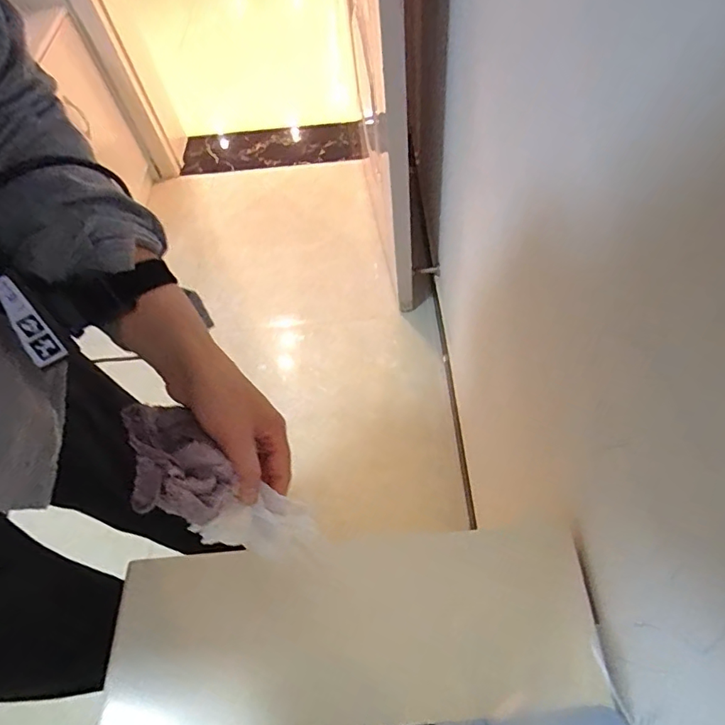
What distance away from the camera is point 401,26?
0.875 m

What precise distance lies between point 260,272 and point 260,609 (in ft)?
4.696

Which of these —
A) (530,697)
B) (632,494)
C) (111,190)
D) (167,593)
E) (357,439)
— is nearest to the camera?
(111,190)

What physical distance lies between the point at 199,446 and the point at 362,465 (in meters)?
0.972

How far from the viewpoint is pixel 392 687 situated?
0.430m

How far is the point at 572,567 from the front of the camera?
45.0 cm

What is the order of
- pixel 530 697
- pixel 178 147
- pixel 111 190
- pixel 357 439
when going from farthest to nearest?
1. pixel 178 147
2. pixel 357 439
3. pixel 530 697
4. pixel 111 190

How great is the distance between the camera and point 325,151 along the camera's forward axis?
2.041m

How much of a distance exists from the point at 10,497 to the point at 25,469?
22mm

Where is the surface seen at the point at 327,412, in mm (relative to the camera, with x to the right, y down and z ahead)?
(-98, 143, 1406)

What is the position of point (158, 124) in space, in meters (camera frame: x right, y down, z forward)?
(-0.752, -0.878, 1.928)

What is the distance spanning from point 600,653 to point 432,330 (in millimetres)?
1156

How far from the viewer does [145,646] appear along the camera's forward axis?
455mm

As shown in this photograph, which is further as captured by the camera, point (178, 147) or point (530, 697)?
point (178, 147)

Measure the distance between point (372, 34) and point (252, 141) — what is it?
1324mm

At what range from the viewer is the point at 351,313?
1.621 m

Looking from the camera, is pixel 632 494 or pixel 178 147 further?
pixel 178 147

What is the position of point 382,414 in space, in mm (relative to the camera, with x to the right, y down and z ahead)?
(59, 148, 1381)

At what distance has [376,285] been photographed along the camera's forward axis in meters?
1.665

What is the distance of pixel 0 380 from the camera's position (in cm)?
37.1

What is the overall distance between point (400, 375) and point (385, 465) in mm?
285

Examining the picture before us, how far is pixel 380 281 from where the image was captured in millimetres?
1667

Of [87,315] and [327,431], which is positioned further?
[327,431]
